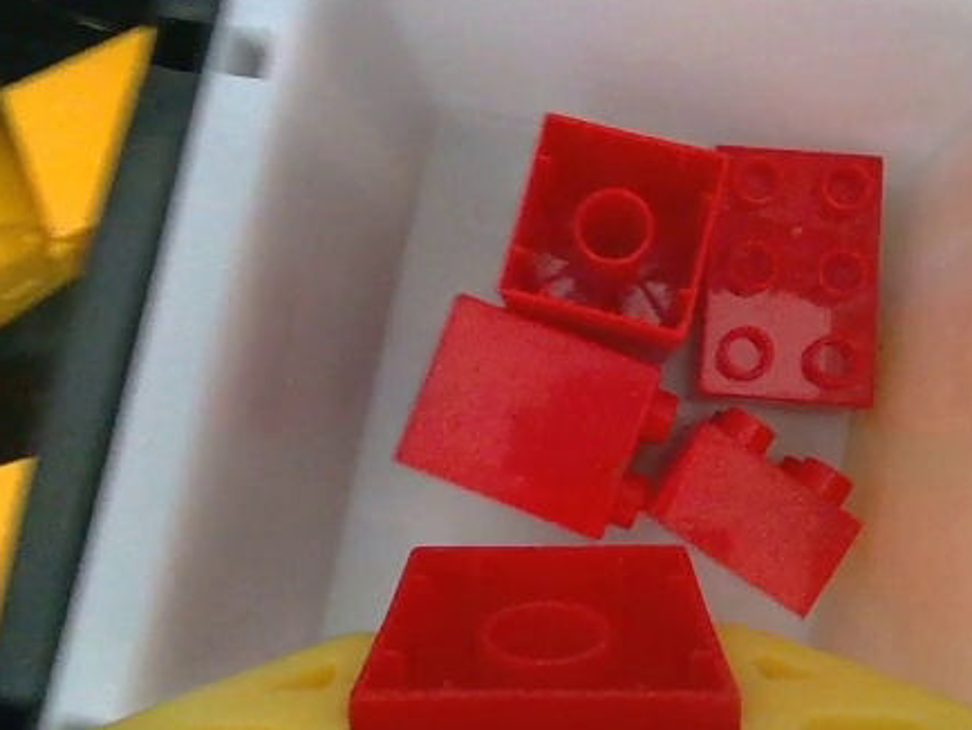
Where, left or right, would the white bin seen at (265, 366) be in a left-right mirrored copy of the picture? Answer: Right
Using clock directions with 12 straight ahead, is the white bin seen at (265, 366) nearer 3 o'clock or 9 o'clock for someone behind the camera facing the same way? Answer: 9 o'clock
